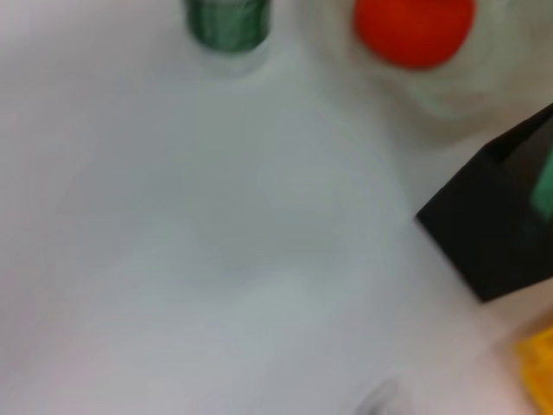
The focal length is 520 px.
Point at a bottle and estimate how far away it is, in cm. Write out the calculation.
Pixel: (227, 22)
Endpoints: (193, 37), (266, 37)
Apparent size = 266 - 193 = 73 px
Physical size ≈ 4.8 cm
Distance from the camera = focal length × physical size / apparent size = 520 × 4.8 / 73 = 34.2 cm
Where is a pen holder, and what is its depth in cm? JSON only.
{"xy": [501, 226], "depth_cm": 27.3}
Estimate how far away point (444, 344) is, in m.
0.326
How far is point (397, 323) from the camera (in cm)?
32.8
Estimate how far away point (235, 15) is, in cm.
31.8
